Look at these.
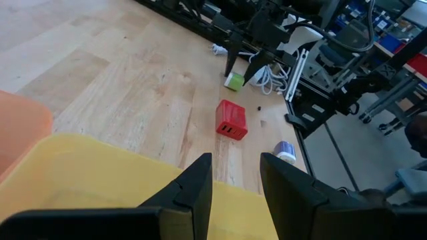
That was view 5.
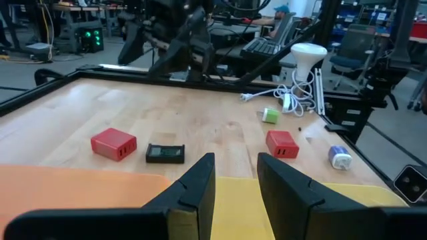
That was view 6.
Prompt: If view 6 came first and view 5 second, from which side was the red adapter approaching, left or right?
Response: left

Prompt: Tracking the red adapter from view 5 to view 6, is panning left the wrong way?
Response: no

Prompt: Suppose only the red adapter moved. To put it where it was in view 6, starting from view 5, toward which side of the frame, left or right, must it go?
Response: left

